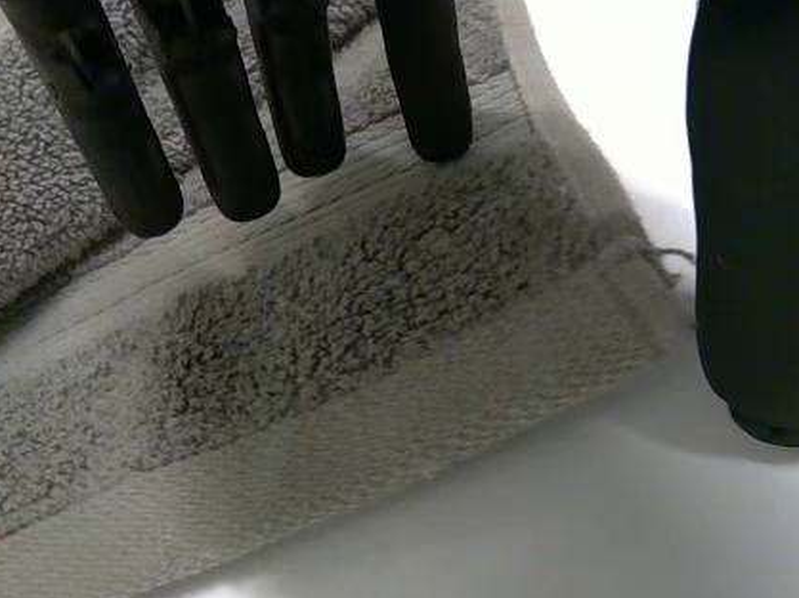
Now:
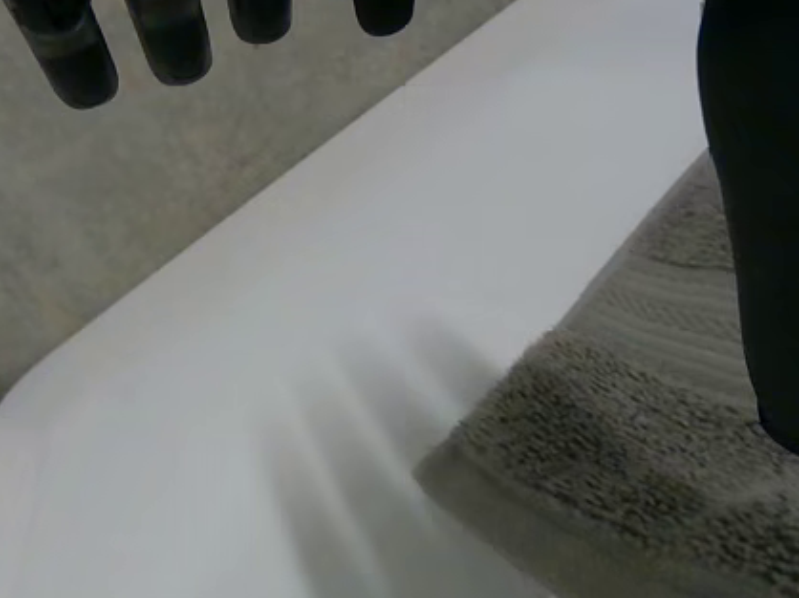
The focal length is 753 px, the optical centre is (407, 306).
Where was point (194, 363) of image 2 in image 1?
out of view
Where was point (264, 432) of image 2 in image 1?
out of view
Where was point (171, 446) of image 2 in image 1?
out of view
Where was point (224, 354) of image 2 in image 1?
out of view
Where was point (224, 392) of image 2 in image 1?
out of view
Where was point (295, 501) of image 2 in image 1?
out of view
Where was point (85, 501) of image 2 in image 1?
out of view
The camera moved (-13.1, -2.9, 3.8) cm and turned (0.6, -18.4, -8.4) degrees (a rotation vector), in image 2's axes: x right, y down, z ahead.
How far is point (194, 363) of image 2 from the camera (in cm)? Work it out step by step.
Same point in image 1: out of view, so can't triangulate
Estimated depth: about 46.2 cm
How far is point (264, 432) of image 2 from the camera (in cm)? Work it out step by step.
Same point in image 1: out of view, so can't triangulate
Estimated depth: about 36.0 cm
